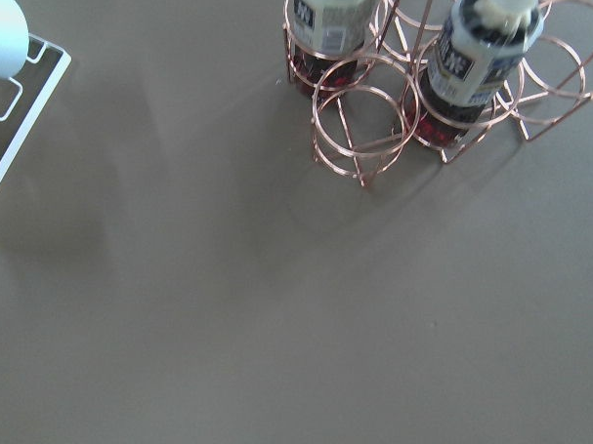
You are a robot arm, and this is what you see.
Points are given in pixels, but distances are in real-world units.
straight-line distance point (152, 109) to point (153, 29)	10 cm
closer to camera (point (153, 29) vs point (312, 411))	point (312, 411)
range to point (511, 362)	44 cm
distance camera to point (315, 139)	48 cm
